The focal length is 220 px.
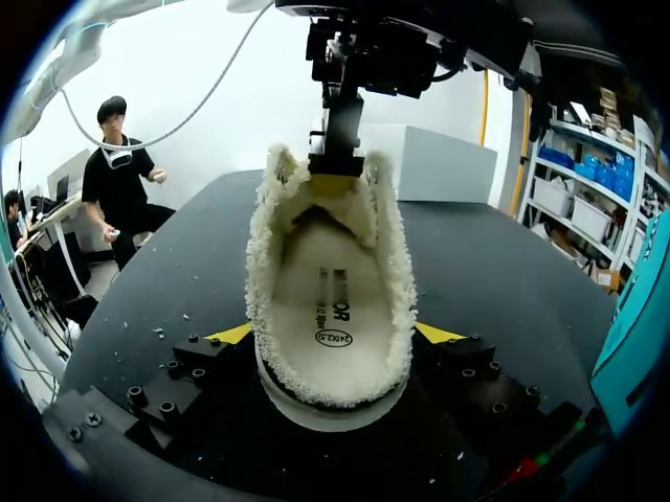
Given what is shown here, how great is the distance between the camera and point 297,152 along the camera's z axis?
1.346 metres

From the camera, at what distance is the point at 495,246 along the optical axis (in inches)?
9.97

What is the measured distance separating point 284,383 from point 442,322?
4.63 inches

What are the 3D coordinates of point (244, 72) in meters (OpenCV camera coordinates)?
(-0.577, -1.106, 0.974)

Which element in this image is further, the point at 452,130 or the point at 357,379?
the point at 452,130

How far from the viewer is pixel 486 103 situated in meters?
0.937

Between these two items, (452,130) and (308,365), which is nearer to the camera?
(308,365)

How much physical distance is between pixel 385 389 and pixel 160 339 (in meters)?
0.141

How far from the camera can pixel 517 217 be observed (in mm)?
1687

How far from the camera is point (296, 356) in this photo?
85mm

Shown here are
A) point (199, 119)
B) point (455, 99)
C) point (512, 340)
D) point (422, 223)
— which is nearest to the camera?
point (512, 340)

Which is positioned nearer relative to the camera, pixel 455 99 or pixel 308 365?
pixel 308 365

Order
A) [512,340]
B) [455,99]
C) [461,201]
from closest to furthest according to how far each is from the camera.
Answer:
[512,340], [461,201], [455,99]

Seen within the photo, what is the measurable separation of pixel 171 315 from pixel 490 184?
2.067ft

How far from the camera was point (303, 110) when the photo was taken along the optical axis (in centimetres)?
119.1

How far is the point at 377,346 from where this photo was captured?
9.1cm

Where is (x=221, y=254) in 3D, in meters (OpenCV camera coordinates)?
(-0.115, 0.007, 0.202)

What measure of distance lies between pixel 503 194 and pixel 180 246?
2.325 metres

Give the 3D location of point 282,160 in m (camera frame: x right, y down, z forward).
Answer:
(-0.031, -0.050, 0.117)

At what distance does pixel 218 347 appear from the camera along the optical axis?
0.075 metres

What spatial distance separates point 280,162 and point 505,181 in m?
2.246

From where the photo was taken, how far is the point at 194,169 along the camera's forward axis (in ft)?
4.089

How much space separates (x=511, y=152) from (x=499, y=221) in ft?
6.167
